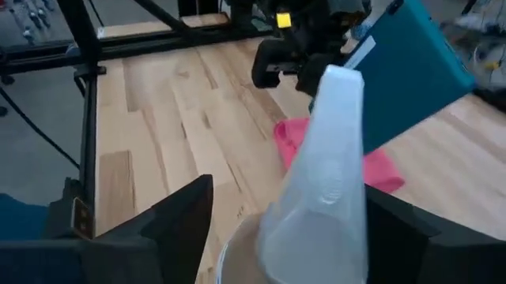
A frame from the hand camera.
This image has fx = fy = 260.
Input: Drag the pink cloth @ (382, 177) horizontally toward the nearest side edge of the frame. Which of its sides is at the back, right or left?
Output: left
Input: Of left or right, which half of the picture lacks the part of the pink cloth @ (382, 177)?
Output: left
